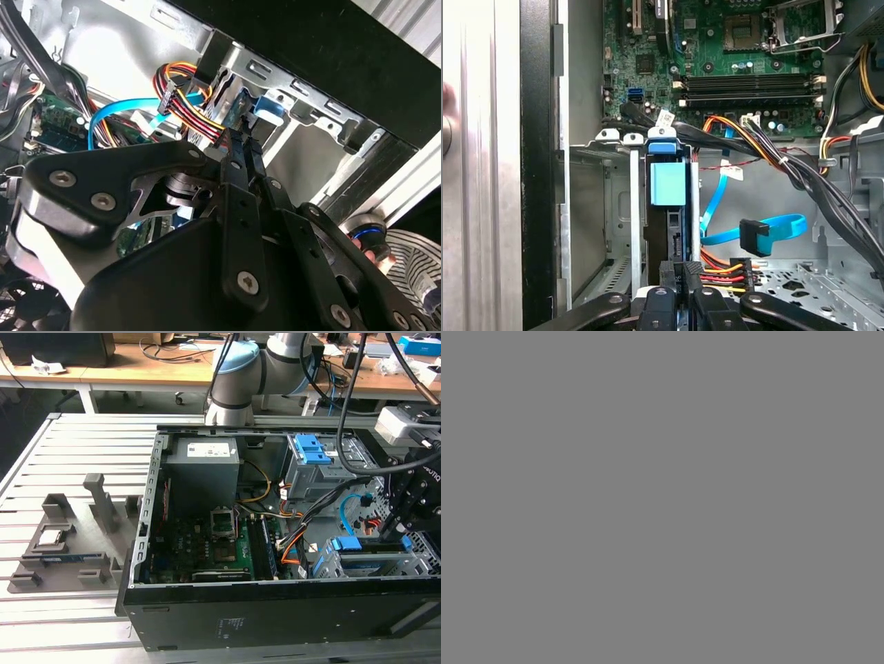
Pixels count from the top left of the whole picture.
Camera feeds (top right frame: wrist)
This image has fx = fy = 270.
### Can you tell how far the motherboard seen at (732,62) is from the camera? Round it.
About 30 cm.

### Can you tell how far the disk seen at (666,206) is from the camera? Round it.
About 17 cm.

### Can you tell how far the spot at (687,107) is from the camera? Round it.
About 30 cm.

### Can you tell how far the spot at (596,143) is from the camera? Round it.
About 18 cm.

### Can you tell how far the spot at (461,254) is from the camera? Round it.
About 35 cm.

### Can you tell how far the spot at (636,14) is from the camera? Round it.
About 30 cm.

